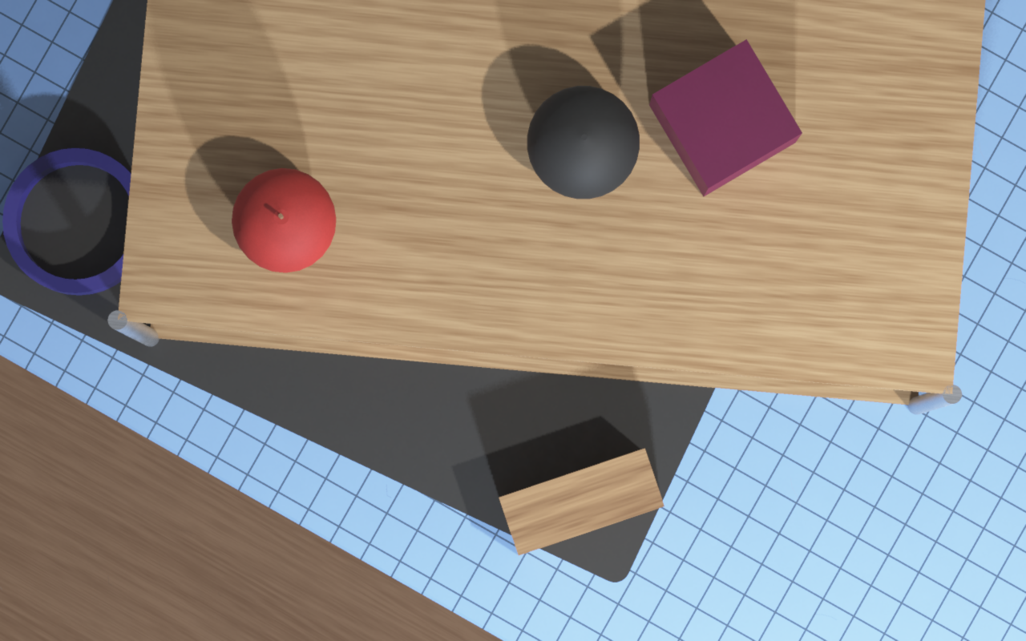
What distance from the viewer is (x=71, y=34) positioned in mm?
2799

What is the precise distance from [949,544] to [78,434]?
0.964 m

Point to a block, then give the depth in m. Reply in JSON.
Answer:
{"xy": [725, 118], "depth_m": 2.501}

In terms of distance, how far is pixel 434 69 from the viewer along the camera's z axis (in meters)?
2.566

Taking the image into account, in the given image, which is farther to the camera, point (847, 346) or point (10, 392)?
point (10, 392)

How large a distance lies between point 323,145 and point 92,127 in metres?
0.282

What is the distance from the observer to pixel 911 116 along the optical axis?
8.414ft

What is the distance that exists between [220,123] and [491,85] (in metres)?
0.164

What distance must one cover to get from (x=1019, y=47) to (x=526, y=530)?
0.452m

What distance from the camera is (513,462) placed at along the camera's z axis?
278.4 cm

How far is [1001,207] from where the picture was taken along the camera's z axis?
9.162 ft

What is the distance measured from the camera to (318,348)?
2.781 meters

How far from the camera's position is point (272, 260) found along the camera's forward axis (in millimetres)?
2515

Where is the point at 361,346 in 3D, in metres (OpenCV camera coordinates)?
(-0.098, 0.017, 2.781)

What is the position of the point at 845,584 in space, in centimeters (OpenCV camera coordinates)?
(21.5, 17.1, 278.0)

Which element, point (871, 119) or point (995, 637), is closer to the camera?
point (871, 119)

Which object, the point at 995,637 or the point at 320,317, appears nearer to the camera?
the point at 320,317

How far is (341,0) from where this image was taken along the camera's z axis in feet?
8.426
